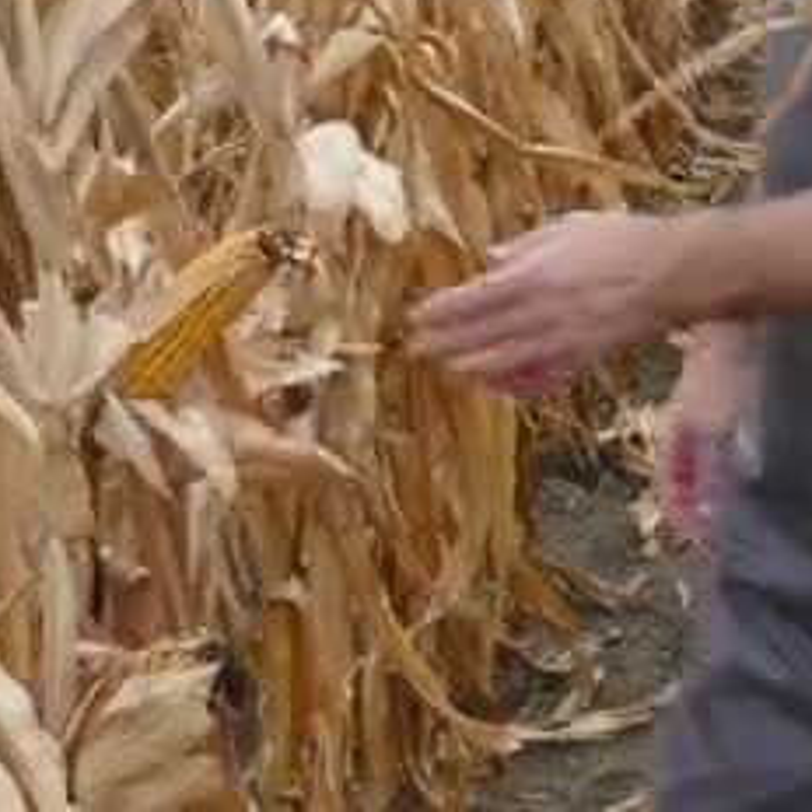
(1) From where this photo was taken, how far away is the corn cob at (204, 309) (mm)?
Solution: 2724mm
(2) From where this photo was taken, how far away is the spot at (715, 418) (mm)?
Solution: 3074mm
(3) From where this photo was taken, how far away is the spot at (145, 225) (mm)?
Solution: 2940mm
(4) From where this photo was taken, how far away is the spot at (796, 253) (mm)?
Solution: 2604mm
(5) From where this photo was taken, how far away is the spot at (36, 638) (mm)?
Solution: 2708mm
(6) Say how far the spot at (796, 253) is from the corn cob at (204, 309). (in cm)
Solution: 40.1cm
